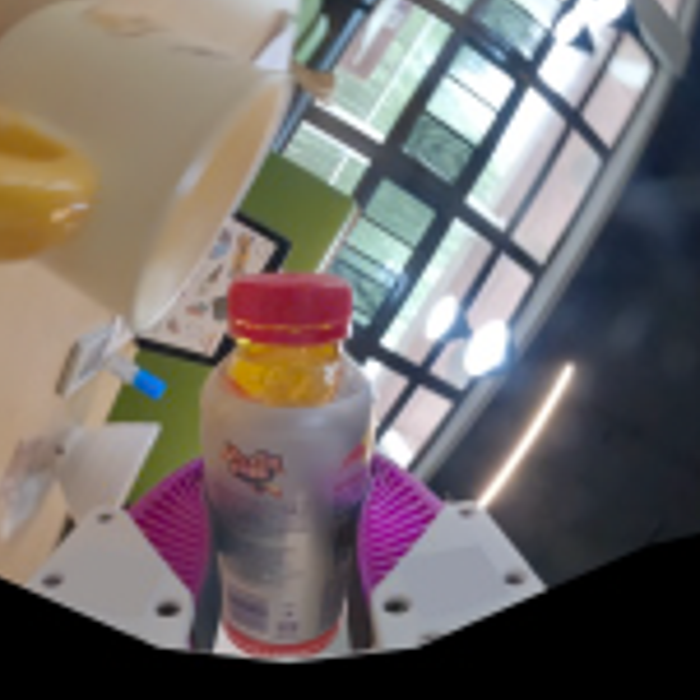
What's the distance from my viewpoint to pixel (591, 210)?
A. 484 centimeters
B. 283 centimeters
B.
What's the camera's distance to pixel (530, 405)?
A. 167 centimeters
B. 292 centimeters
B.
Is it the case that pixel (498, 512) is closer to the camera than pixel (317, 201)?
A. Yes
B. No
B.
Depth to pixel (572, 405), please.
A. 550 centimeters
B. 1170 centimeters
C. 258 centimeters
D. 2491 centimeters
C.
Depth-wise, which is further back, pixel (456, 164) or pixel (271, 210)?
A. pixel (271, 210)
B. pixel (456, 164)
B.
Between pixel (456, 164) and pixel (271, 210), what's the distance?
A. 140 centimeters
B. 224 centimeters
B.
